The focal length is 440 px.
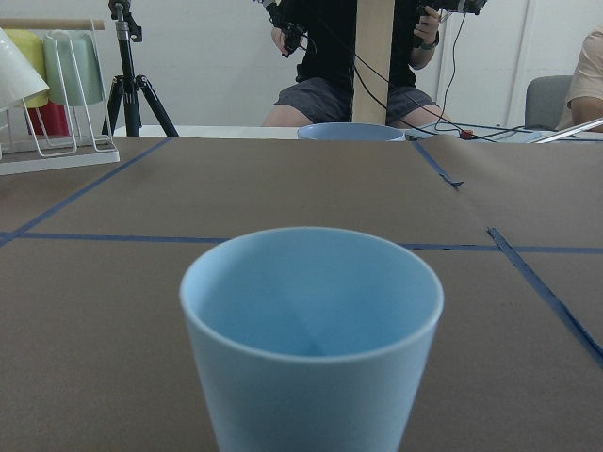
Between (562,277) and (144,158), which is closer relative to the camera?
(562,277)

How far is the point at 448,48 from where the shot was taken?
7.823ft

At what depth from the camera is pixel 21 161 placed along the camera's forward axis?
0.559 m

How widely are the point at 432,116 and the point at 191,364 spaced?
1.367m

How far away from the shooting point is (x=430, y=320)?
0.371 ft

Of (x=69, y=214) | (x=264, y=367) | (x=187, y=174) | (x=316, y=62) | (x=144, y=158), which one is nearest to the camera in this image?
(x=264, y=367)

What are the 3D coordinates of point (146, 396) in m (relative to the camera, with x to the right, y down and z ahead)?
(-0.072, 0.078, 0.202)

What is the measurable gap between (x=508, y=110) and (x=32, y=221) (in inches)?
102.38

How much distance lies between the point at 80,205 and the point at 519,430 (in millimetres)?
412

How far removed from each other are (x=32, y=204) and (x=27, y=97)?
0.163 m

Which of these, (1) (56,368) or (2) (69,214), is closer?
(1) (56,368)

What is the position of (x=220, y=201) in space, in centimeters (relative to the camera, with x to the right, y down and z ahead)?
(-8.4, -2.8, 44.7)

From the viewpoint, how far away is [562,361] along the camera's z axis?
22.6 cm

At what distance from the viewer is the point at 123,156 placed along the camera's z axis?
612mm

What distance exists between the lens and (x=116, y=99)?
0.862 metres

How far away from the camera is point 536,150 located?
65.7cm

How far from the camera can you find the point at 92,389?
20.6 cm

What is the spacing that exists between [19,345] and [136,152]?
1.457ft

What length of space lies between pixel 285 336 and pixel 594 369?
0.164m

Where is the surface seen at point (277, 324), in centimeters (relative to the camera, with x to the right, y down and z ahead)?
(-0.9, 3.7, 16.8)

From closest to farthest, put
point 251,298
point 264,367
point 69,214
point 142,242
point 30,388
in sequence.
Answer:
point 264,367 < point 251,298 < point 30,388 < point 142,242 < point 69,214

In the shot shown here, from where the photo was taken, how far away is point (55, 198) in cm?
45.3

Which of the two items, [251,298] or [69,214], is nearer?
[251,298]
